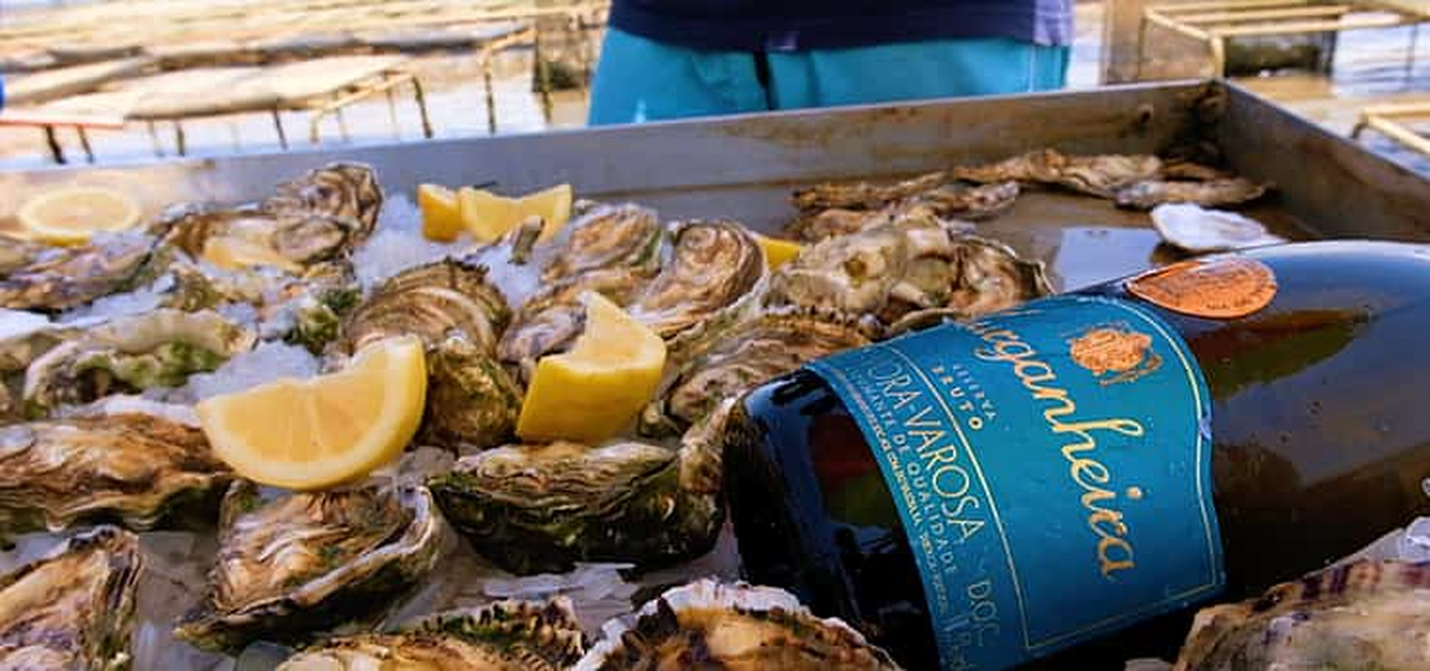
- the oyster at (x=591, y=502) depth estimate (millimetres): 449
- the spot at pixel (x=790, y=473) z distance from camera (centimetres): 41.9
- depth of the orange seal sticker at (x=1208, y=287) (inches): 17.8
